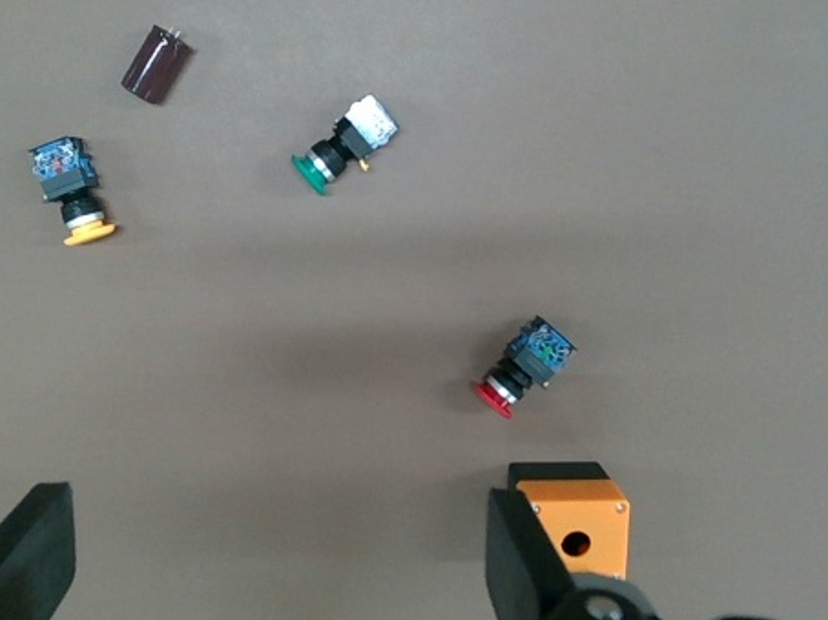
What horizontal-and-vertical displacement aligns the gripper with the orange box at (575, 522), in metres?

0.194 metres right, 0.186 metres down

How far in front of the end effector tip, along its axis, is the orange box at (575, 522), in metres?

0.337 metres

